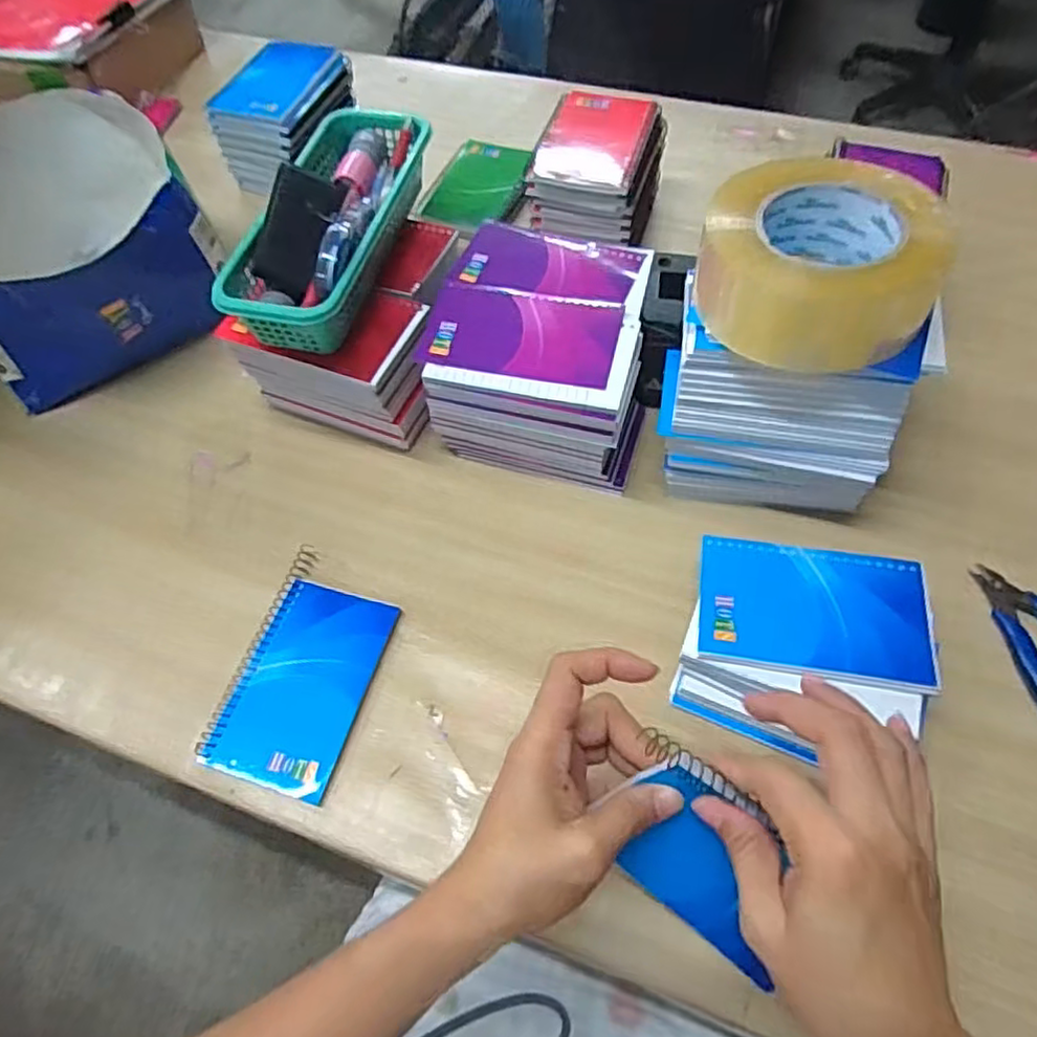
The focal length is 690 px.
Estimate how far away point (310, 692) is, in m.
0.435
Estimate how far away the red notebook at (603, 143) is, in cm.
60.0
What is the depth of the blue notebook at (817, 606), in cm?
40.5
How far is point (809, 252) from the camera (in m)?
0.366
